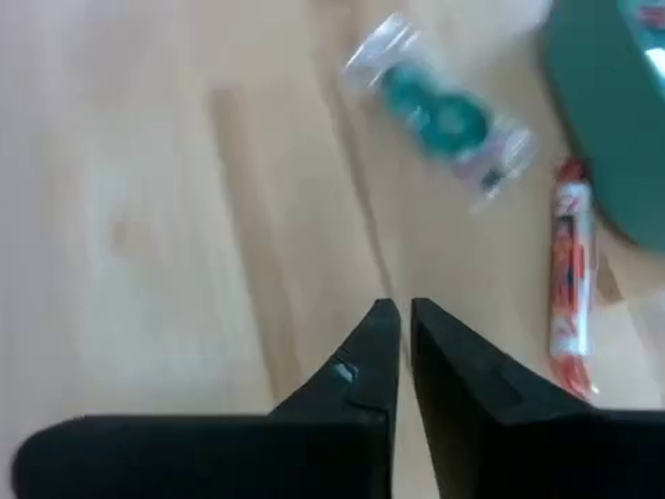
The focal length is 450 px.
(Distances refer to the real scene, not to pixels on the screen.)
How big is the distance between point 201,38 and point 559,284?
0.156 metres

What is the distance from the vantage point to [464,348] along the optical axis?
0.254 feet

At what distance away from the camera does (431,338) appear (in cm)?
8.3

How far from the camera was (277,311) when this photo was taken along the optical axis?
14.6cm

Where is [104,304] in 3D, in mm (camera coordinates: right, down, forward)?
(-68, 16, 141)

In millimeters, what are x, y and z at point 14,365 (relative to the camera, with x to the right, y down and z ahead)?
(-89, 33, 135)

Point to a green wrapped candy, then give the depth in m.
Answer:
(435, 118), 0.160 m

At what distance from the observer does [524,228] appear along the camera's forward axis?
0.530 ft

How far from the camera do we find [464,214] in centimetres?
16.1

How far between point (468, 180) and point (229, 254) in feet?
0.292

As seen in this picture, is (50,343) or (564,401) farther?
(50,343)

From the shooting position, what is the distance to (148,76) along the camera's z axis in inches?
6.35

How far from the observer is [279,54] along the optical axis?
16.9cm

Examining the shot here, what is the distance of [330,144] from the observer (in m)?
0.162

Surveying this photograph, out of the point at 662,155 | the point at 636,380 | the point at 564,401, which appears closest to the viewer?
the point at 564,401

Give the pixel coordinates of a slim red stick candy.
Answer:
(570,264)

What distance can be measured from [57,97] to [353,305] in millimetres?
120

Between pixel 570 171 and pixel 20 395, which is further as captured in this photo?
pixel 570 171

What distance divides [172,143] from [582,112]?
0.475 ft
